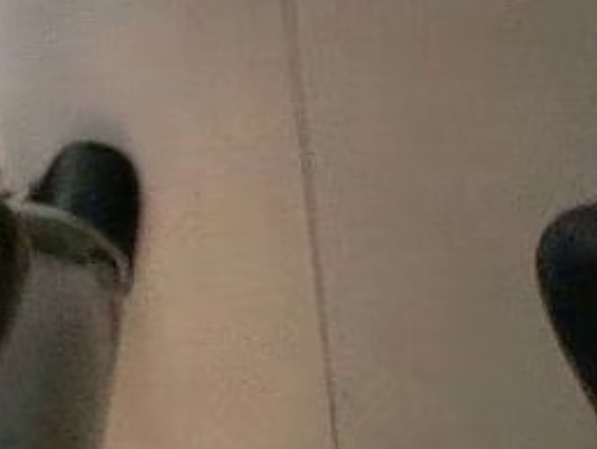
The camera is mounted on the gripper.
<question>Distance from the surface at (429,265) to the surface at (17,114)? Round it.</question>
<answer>About 0.29 m, straight-line.</answer>
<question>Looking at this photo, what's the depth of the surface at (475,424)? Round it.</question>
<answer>Looks like 0.65 m.</answer>
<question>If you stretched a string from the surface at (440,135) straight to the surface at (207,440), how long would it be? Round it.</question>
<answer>It comes to 0.25 m.</answer>
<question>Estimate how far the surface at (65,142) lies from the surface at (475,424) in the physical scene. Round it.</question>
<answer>Straight line: 0.33 m.</answer>
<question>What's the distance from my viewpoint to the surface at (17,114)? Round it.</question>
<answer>It's roughly 0.60 m from the lens.</answer>
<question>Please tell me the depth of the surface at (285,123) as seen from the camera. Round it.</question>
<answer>Depth: 0.61 m.</answer>
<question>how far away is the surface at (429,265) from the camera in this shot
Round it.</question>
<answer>The surface at (429,265) sits about 0.63 m away.</answer>
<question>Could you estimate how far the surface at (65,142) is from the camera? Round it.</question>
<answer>Its depth is about 0.60 m.</answer>
